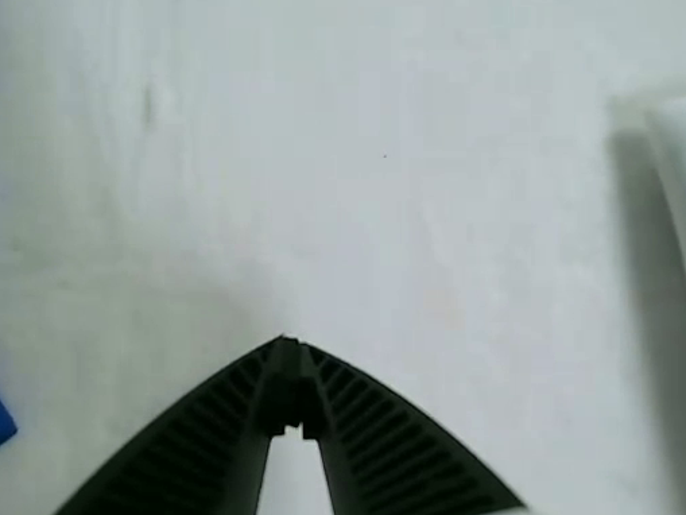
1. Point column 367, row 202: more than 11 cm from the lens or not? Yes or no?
Yes.
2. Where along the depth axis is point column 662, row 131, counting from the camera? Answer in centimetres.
14.4
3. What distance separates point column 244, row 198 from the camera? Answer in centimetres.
15.1
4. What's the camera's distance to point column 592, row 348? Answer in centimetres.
14.2
